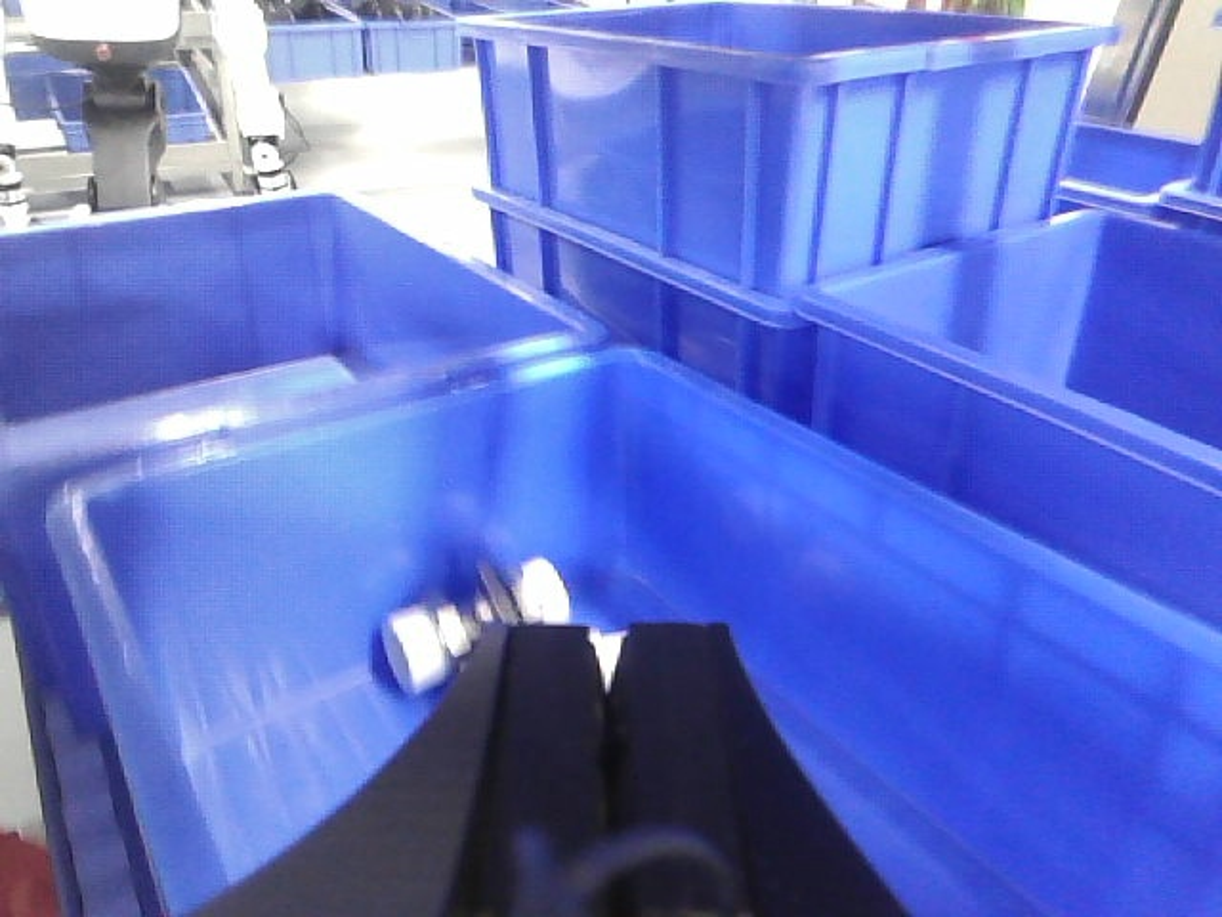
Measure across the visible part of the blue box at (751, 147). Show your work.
Physical size ≈ 49.5 cm
Opposite edges: (488, 135), (1060, 162)
Size in pixels = √((1060 − 488)² + (162 − 135)²) = 573 px
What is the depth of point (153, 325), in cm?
87.8
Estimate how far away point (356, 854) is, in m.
0.07
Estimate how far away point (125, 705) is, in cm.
31.3
